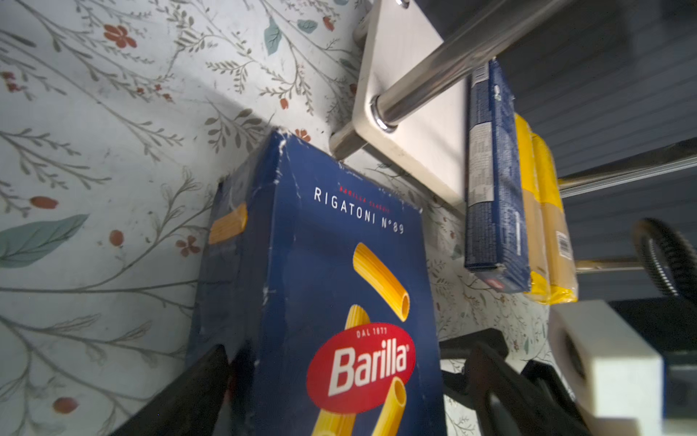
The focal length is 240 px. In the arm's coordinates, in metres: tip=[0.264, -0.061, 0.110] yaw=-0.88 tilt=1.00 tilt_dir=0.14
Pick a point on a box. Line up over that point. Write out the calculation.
Box: pixel (339, 264)
Where the gripper would land: (337, 353)
Error right in the picture ~ -0.001 m
Error up in the picture ~ 0.033 m
Picture right, in the arm's axes = (cos(yaw), sin(yaw)) = (cos(-0.88), sin(-0.88)) = (0.637, -0.771)
Picture up, in the arm's axes = (-sin(yaw), cos(yaw)) = (0.771, 0.637)
Move = error right * picture right + error up * picture up = -0.001 * (0.637, -0.771) + 0.033 * (0.771, 0.637) = (0.025, 0.022) m
Target = tip + move = (0.264, -0.061) + (0.025, 0.022) = (0.289, -0.039) m
Distance to move = sqrt(0.025**2 + 0.022**2) = 0.033 m
Lined up to begin with (within 0.02 m)? 0.033 >= 0.02, so no
